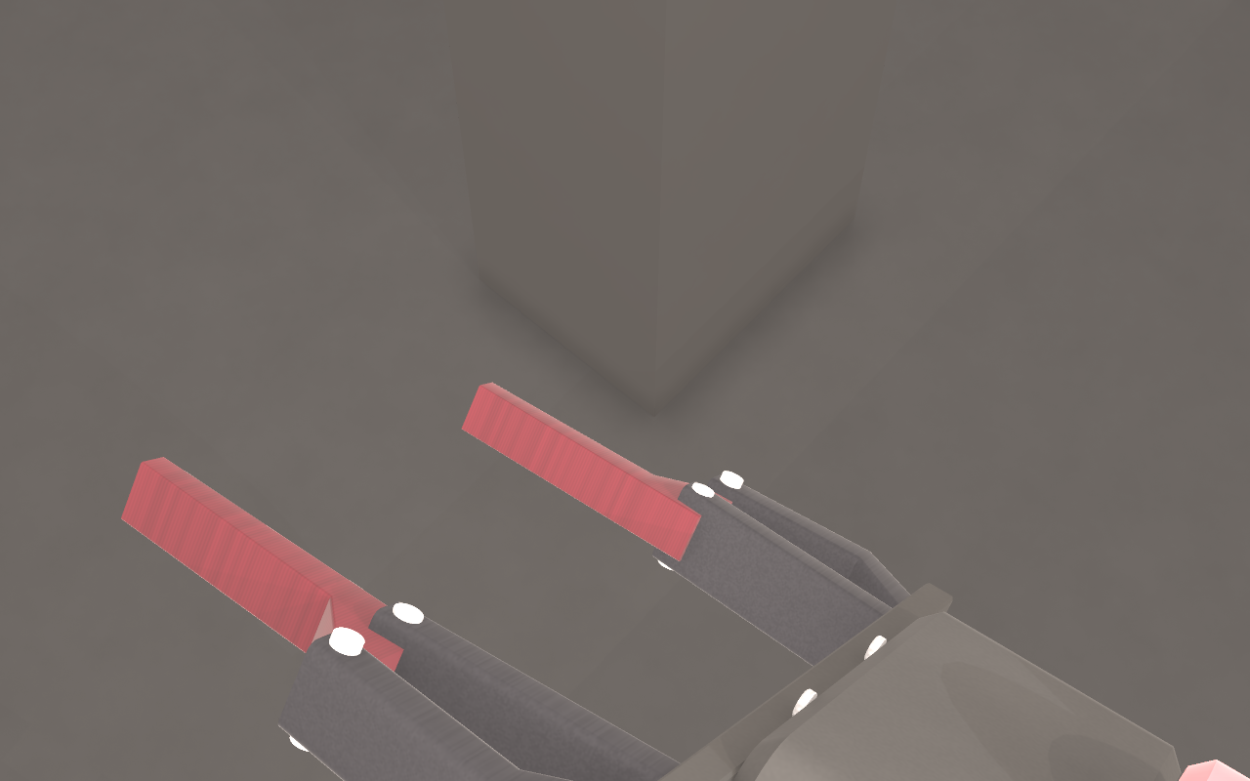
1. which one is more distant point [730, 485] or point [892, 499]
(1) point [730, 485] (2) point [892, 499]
2
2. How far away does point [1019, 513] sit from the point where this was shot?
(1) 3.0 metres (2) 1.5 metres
2
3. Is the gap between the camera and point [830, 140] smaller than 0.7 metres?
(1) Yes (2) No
2
